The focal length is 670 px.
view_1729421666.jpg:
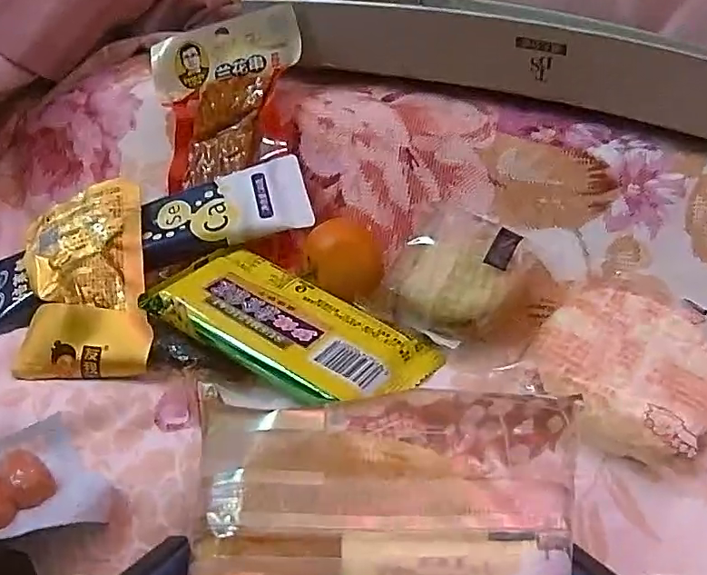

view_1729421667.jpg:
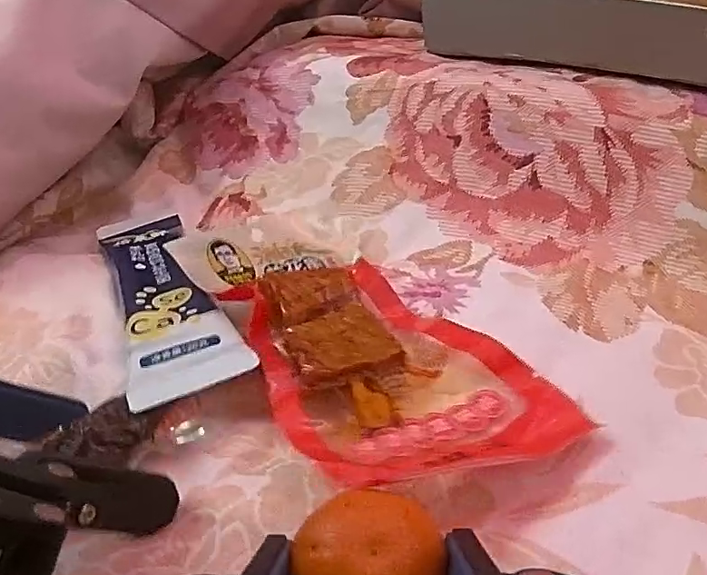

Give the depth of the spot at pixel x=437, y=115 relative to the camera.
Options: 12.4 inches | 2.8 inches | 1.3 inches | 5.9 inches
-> 12.4 inches
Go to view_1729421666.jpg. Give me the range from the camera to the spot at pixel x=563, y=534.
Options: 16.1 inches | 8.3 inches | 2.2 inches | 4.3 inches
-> 4.3 inches
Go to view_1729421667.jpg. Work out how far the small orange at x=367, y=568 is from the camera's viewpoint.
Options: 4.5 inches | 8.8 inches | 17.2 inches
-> 4.5 inches
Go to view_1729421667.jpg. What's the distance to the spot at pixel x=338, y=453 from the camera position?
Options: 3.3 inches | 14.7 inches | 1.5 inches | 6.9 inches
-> 6.9 inches
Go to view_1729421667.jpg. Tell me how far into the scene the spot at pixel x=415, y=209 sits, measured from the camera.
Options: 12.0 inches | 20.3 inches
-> 12.0 inches
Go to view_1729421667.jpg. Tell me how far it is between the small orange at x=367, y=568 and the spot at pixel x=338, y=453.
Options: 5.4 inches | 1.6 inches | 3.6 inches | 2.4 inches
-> 2.4 inches
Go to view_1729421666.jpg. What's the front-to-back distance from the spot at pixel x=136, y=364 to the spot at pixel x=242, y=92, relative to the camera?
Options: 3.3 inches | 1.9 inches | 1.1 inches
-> 3.3 inches
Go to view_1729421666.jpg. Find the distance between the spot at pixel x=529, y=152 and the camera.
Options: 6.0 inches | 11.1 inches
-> 11.1 inches
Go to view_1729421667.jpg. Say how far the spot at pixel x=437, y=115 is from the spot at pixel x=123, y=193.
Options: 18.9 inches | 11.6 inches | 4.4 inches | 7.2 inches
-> 7.2 inches
